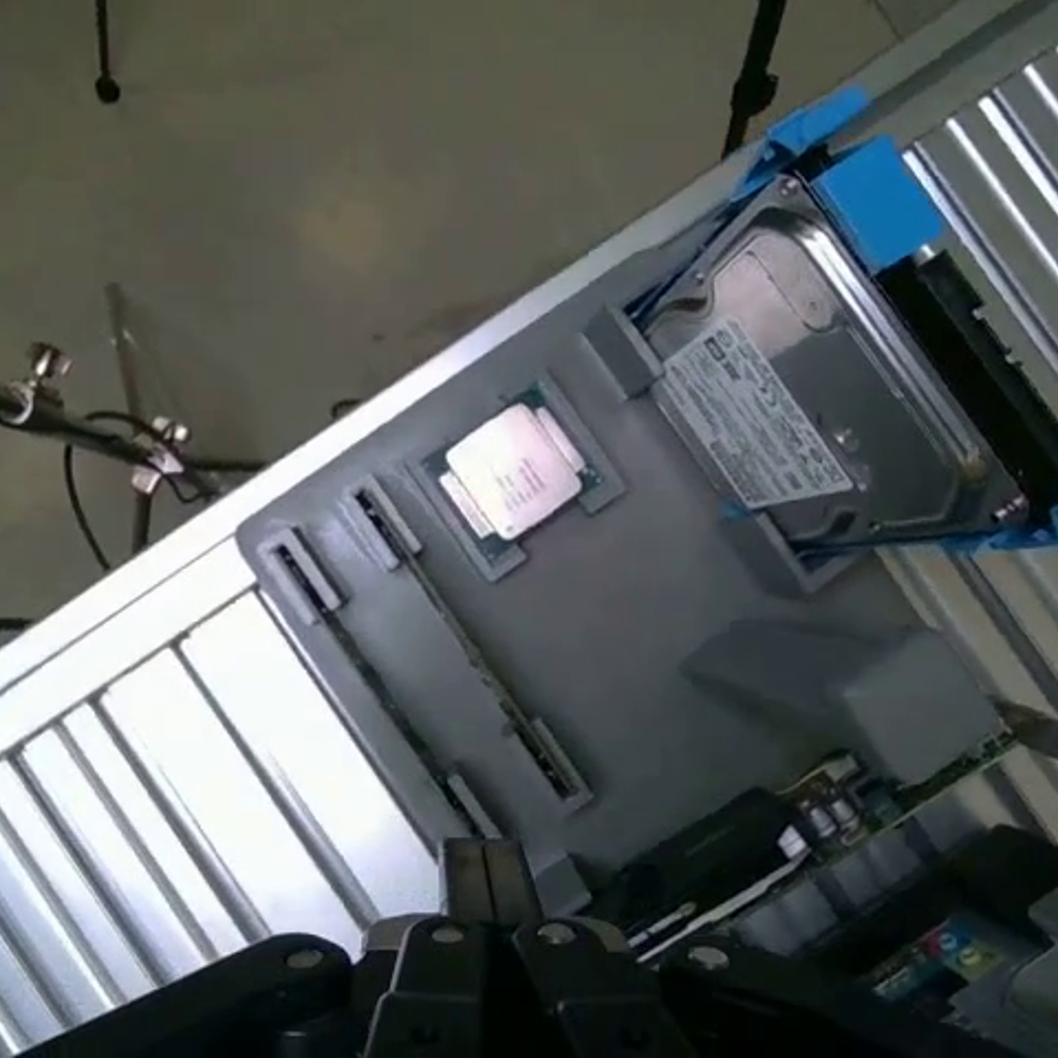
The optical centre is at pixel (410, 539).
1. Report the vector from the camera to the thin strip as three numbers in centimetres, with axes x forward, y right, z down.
(32.3, 2.1, 3.9)
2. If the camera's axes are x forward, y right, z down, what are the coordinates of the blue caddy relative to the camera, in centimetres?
(19.2, 10.5, -7.5)
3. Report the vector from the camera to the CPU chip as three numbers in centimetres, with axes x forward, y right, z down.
(32.9, 3.9, -2.8)
